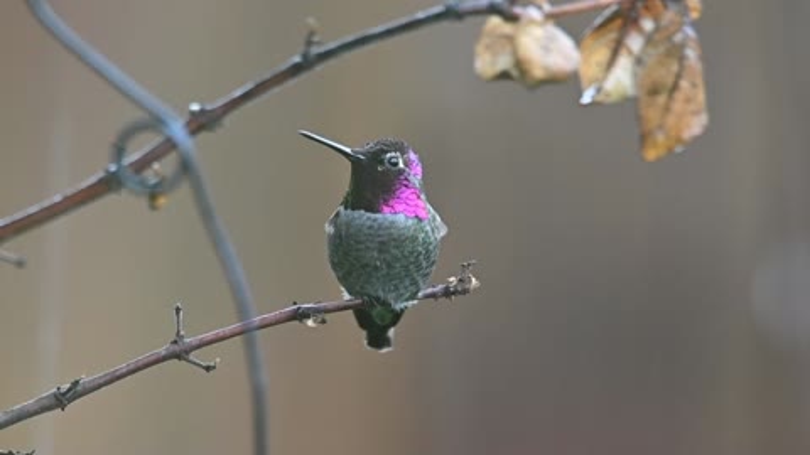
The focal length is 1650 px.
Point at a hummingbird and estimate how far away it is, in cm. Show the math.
Pixel: (382, 235)
Opposite edges: (380, 139), (385, 349)
Apparent span = √((385 − 380)² + (349 − 139)²) = 210 px
Real span ≈ 6.4 cm
Distance from the camera = focal length × real span / apparent span = 1650 × 6.4 / 210 = 50.3 cm
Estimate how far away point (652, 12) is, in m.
0.330
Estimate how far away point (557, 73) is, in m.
0.313
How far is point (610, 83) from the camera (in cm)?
32.7
